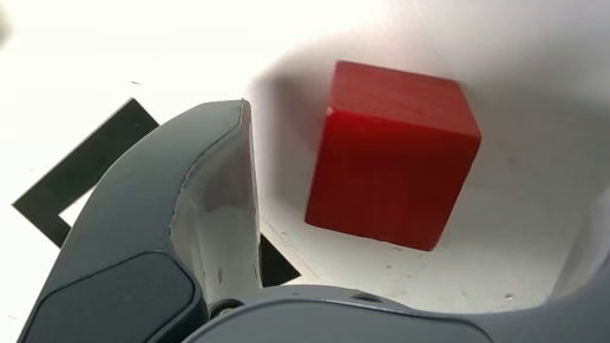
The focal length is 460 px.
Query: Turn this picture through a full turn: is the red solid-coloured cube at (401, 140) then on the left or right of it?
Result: right
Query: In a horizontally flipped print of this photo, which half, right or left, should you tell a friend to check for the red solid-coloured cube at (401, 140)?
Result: left
